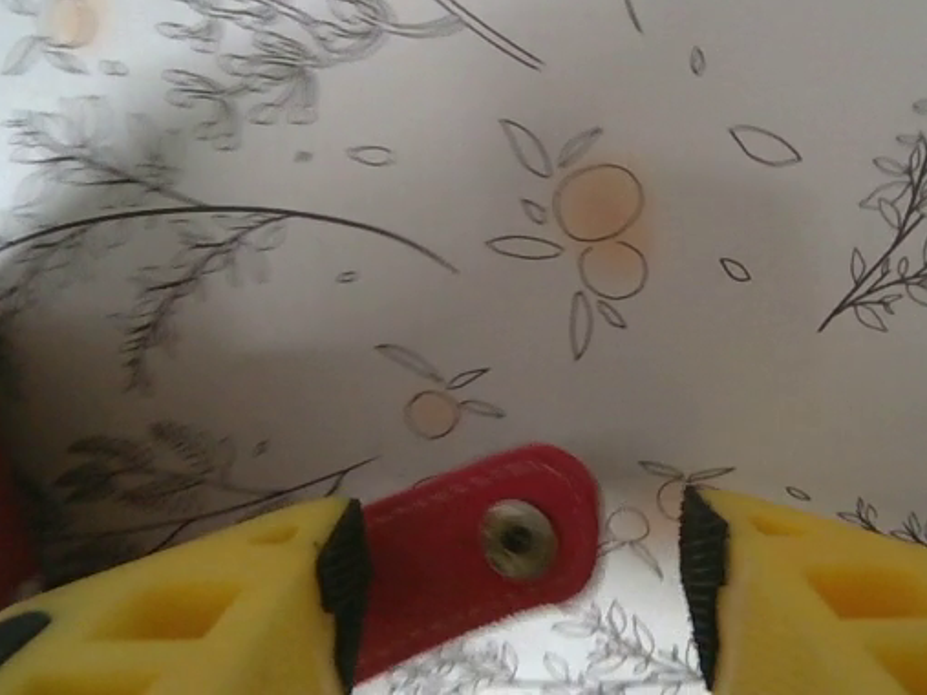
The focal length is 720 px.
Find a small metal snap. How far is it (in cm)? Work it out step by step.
Location: (520, 540)
Opposite edges: (519, 502), (519, 578)
Size in the image = 578 − 502 = 76 px
Real size ≈ 1.1 cm
Depth = focal length × real size ÷ size in the image = 720 × 1.1 ÷ 76 = 10.4 cm
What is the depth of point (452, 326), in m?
0.11
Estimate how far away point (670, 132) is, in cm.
10.1
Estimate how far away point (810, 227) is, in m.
0.10
